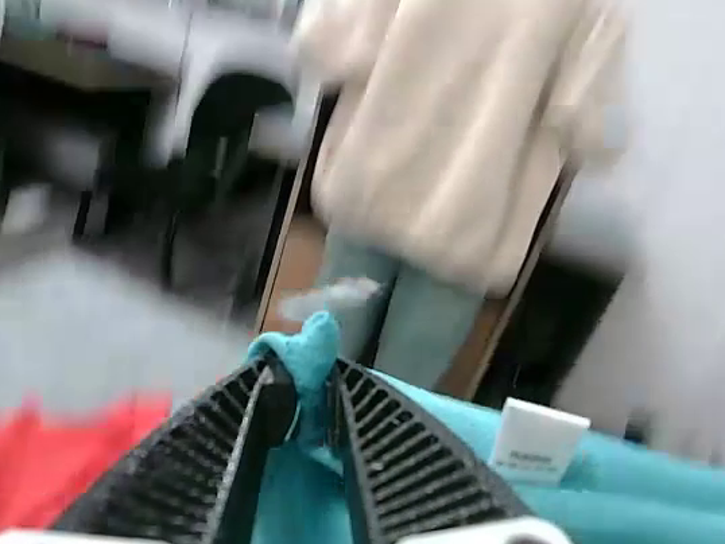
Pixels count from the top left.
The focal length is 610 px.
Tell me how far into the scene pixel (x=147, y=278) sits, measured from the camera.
191 cm.
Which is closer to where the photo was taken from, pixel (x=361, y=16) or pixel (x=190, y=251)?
Pixel (x=361, y=16).
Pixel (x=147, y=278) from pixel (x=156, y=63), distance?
70 cm.
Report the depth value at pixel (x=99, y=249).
196 cm.
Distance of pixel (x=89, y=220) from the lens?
204 cm.
